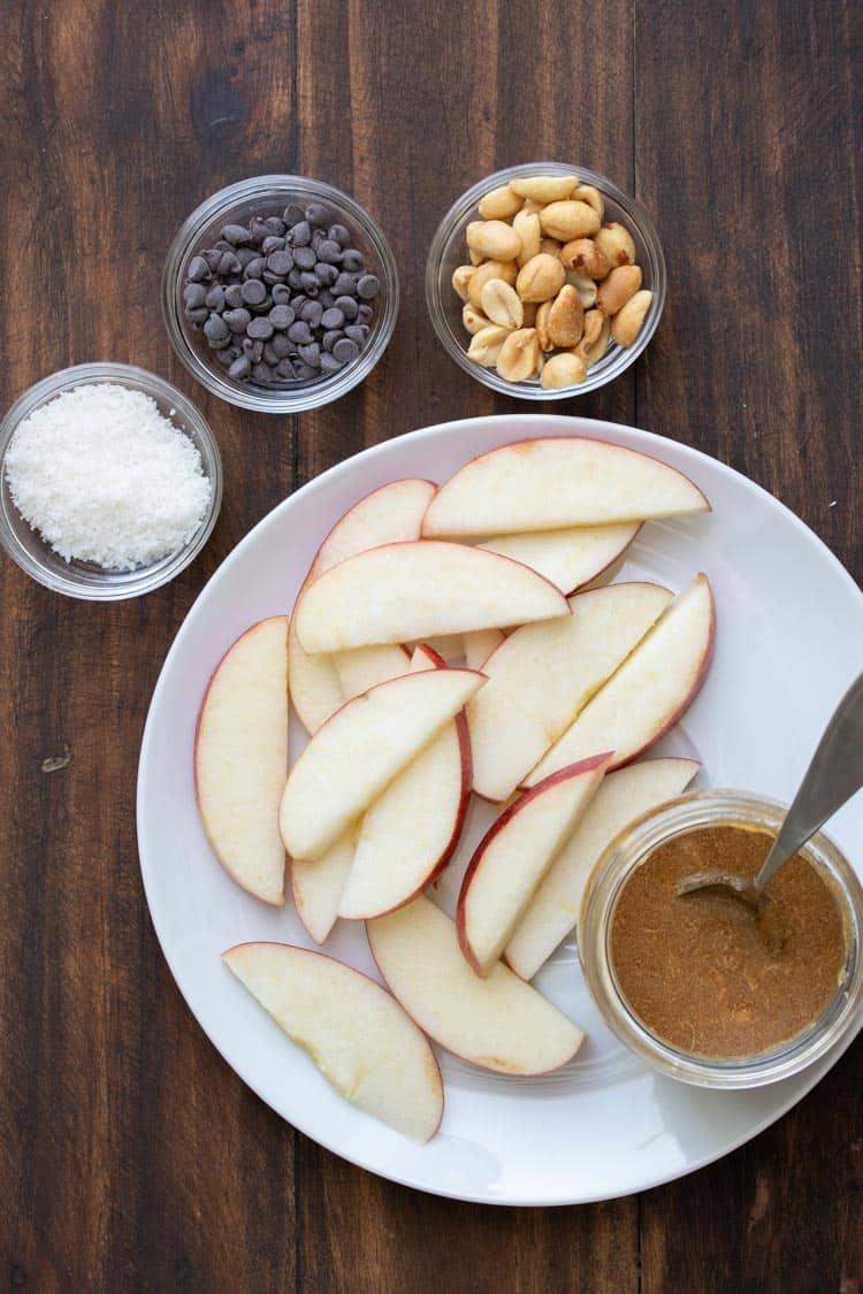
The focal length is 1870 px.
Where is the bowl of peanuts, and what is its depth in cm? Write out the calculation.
Pixel: (544, 281)
Endpoints: (430, 314), (662, 247)
Apparent size = √((662 − 430)² + (314 − 247)²) = 241 px
Actual size ≈ 6.5 cm
Depth = focal length × actual size ÷ apparent size = 1870 × 6.5 ÷ 241 = 50.4 cm
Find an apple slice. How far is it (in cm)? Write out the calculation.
Pixel: (558, 488)
Endpoints: (430, 500), (689, 480)
Apparent size = √((689 − 430)² + (500 − 480)²) = 260 px
Actual size ≈ 6.9 cm
Depth = focal length × actual size ÷ apparent size = 1870 × 6.9 ÷ 260 = 49.6 cm
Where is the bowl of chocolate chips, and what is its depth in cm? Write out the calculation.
Pixel: (279, 293)
Endpoints: (262, 411), (297, 177)
Apparent size = √((297 − 262)² + (411 − 177)²) = 237 px
Actual size ≈ 6.5 cm
Depth = focal length × actual size ÷ apparent size = 1870 × 6.5 ÷ 237 = 51.3 cm
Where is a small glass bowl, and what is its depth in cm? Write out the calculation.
Pixel: (457, 255)
Endpoints: (426, 291), (664, 268)
Apparent size = √((664 − 426)² + (291 − 268)²) = 239 px
Actual size ≈ 6.5 cm
Depth = focal length × actual size ÷ apparent size = 1870 × 6.5 ÷ 239 = 50.9 cm
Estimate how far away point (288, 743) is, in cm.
50.7
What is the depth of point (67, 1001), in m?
0.526
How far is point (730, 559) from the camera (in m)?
0.505
